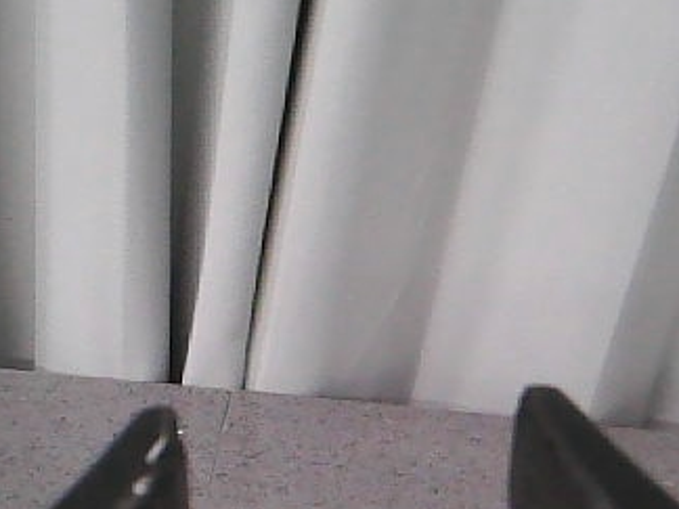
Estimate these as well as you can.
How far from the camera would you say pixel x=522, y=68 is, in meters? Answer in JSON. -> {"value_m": 0.61}
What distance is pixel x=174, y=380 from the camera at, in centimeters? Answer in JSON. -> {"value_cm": 72}
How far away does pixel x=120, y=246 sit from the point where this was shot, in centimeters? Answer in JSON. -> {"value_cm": 65}
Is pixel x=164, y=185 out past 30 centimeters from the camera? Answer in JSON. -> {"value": true}
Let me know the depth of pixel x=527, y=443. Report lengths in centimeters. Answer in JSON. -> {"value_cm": 10}
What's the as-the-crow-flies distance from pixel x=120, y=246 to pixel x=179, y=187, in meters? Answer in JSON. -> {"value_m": 0.05}
